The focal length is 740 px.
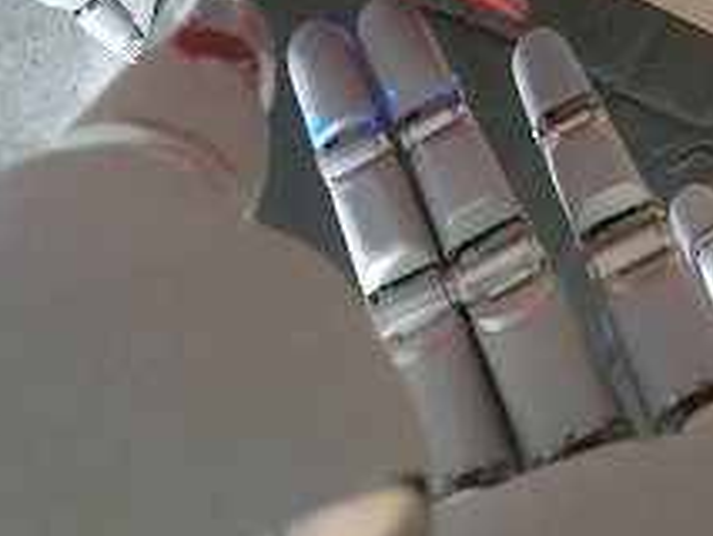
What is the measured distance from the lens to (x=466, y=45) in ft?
2.584

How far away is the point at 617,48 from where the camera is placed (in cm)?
68.2

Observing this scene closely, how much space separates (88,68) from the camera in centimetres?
115.2

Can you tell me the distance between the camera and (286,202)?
0.974 metres

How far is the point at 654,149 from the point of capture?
66.3 centimetres

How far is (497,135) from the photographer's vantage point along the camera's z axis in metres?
0.770
